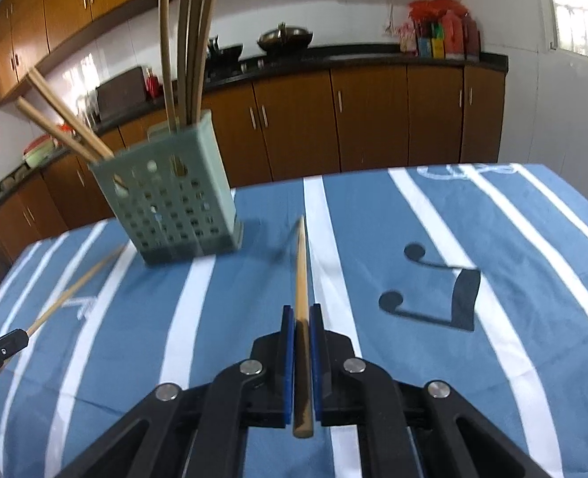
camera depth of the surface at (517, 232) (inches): 9
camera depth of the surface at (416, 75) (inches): 45
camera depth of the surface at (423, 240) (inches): 10
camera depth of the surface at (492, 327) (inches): 6
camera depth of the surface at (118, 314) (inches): 9
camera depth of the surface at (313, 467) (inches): 5
